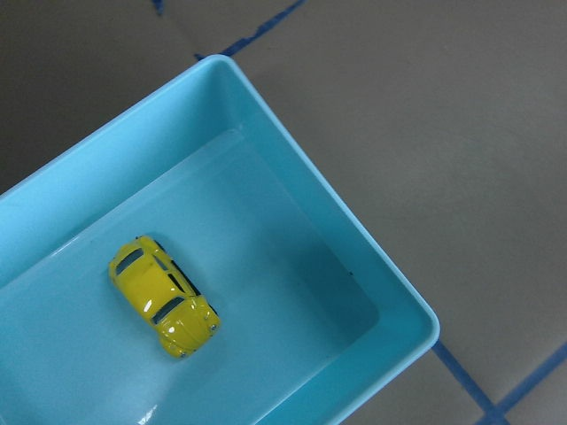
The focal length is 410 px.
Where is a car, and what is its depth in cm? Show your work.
Pixel: (144, 274)
Edge pixels: (123, 245), (201, 345)
Span in the image = sqrt((201 - 123)**2 + (345 - 245)**2) = 127 px
Actual span ~ 10.9 cm
Depth = focal length * actual span / span in the image = 410 * 10.9 / 127 = 35.2 cm
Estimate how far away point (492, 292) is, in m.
0.358
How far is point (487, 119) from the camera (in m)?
0.390
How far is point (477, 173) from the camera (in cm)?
38.0
